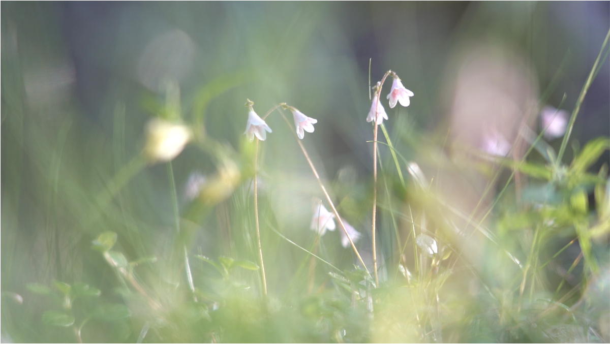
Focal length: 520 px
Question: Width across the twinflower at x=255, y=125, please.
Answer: About 6 mm

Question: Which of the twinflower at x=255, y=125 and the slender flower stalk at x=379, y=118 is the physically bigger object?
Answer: The slender flower stalk

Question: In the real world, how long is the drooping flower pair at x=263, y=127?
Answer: About 18 mm

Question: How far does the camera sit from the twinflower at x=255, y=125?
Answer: About 129 mm

